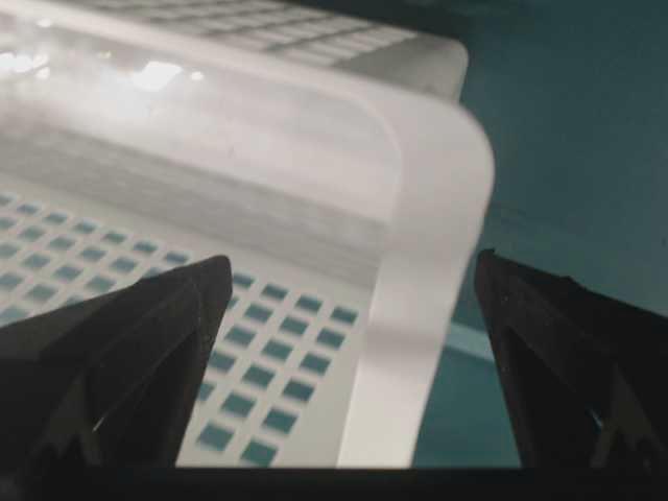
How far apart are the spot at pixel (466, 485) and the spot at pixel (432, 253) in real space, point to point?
about 0.063 metres
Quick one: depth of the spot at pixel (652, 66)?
about 0.210 metres
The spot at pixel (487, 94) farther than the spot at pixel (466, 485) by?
about 0.152 metres
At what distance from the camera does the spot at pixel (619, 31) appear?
about 0.209 metres
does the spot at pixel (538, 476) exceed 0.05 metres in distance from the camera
yes
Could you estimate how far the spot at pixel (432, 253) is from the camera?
about 0.134 metres
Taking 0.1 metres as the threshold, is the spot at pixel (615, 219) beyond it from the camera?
yes
